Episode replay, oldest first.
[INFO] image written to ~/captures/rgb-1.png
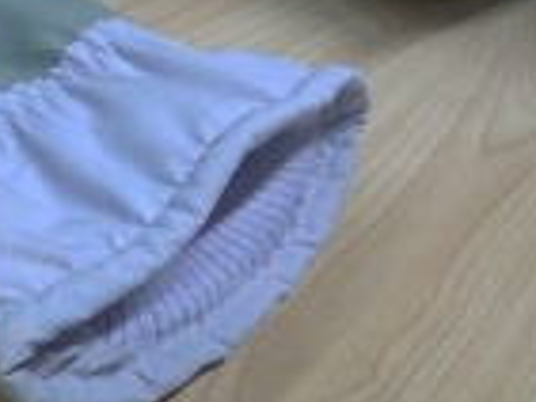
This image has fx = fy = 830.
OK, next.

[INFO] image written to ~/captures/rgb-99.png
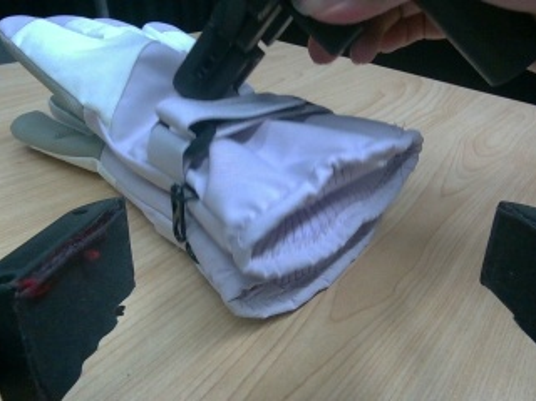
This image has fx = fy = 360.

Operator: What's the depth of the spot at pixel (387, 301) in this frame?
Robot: 16.3 centimetres.
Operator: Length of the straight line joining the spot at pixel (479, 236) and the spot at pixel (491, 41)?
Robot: 11.0 centimetres.
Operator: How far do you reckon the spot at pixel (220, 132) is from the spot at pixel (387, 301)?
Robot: 10.5 centimetres.
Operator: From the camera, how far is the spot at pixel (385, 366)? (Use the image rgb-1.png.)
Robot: 17.9 centimetres.
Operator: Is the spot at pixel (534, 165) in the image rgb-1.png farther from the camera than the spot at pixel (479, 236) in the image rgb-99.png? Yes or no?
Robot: Yes.
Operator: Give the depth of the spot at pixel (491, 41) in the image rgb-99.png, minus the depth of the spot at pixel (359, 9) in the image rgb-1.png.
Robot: -18.0 centimetres.
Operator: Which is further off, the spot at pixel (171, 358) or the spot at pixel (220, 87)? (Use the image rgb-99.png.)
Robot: The spot at pixel (220, 87).
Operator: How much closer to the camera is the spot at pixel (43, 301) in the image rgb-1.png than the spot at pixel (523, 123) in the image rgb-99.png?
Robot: 20.3 centimetres.
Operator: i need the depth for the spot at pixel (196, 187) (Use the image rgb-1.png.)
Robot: 14.9 centimetres.
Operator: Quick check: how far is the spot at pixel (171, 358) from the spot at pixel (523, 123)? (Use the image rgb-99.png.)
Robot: 36.3 centimetres.
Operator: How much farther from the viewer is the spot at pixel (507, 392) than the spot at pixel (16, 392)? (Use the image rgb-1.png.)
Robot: 4.9 centimetres.
